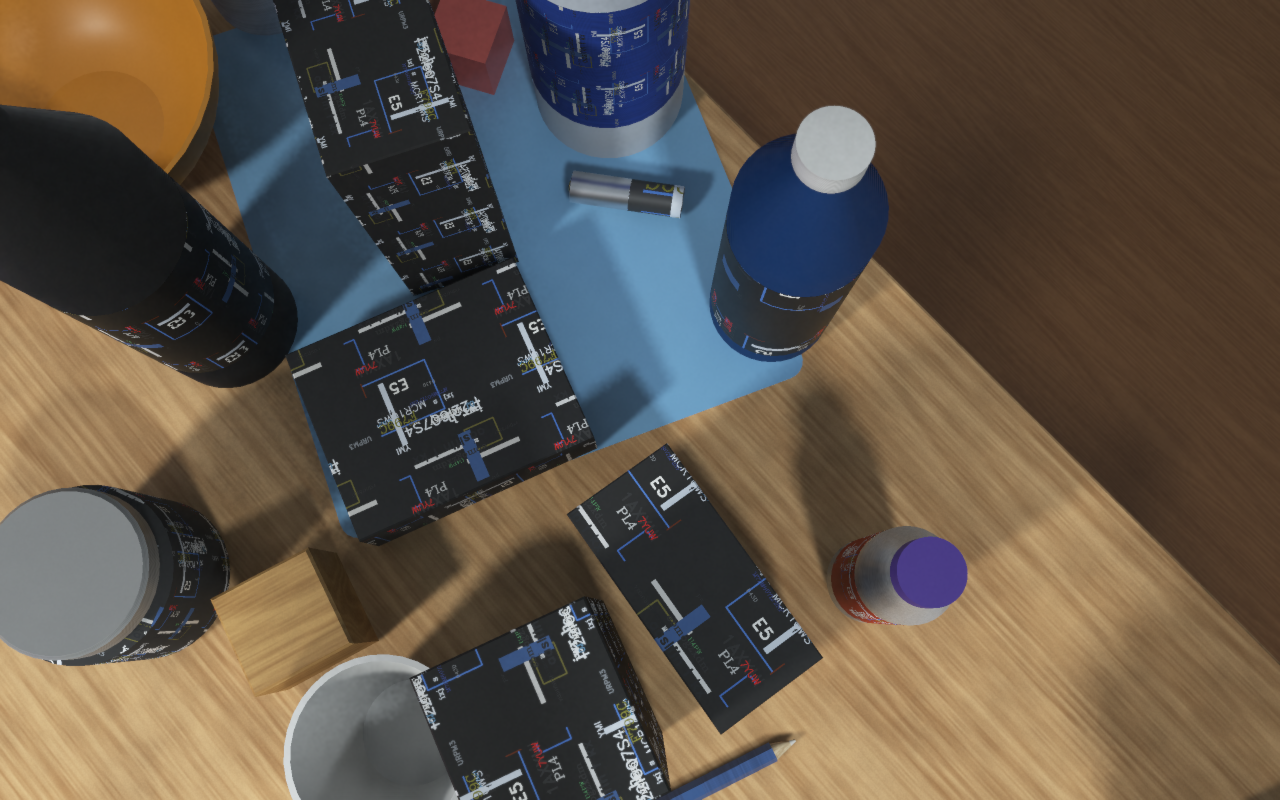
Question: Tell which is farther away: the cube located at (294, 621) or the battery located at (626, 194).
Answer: the battery

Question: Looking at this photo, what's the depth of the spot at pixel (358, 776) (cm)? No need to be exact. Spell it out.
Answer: fifty-four centimetres

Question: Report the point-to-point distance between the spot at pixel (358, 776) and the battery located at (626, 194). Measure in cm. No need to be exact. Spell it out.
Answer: thirty-four centimetres

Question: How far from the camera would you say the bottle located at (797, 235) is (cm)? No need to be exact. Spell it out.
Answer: forty-four centimetres

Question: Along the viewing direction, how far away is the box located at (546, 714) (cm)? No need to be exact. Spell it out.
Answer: thirty-eight centimetres

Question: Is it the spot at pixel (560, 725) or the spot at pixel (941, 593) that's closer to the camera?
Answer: the spot at pixel (560, 725)

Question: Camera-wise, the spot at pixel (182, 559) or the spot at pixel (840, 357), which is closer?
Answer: the spot at pixel (182, 559)

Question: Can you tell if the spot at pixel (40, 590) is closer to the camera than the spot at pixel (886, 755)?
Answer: yes

